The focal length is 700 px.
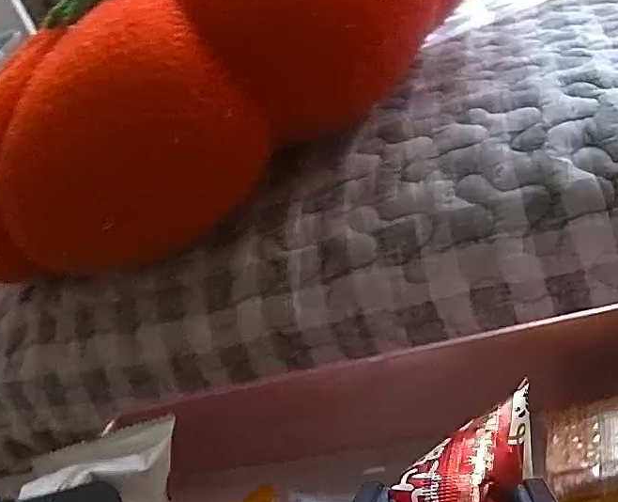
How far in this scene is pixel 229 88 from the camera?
0.29m

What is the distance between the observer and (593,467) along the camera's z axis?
0.621ft

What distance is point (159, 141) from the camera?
288 mm

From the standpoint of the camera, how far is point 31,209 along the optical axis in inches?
12.57

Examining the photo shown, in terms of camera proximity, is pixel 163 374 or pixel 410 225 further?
pixel 163 374

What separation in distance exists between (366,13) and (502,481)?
8.91 inches

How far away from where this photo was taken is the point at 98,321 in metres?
0.37

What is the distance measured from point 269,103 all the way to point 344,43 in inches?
1.62

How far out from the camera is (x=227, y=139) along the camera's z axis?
0.29m

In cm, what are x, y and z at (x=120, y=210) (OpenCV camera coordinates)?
(-8.5, -1.9, 30.6)

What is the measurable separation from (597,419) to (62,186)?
243 mm

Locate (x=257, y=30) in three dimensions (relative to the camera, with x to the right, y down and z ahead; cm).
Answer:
(-2.4, -9.4, 29.1)

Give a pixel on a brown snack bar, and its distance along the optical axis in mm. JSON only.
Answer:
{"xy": [600, 446], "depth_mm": 195}

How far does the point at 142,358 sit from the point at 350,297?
4.79 inches

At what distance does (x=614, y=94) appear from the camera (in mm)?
277

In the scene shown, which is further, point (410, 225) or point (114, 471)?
point (410, 225)

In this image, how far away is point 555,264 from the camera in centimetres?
26.1
